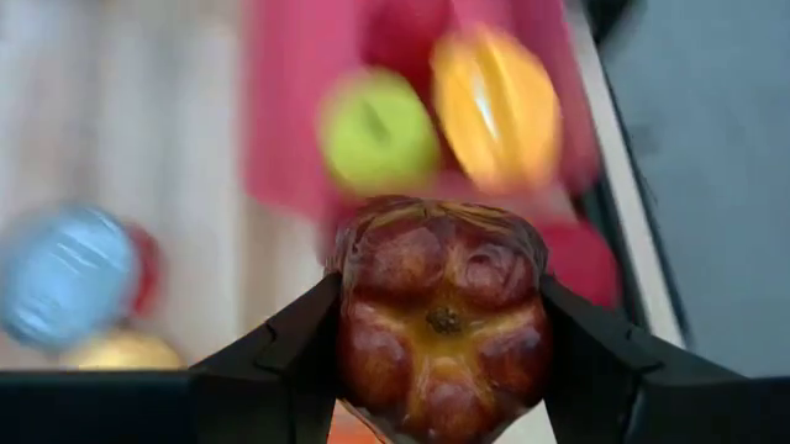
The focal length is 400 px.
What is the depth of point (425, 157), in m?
0.220
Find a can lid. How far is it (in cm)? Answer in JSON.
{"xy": [69, 265], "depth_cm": 24.1}
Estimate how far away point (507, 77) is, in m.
0.228
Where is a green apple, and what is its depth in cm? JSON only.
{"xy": [377, 137], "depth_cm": 21.7}
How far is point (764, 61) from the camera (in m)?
1.217
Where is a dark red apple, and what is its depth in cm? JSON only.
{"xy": [440, 260], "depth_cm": 8.0}
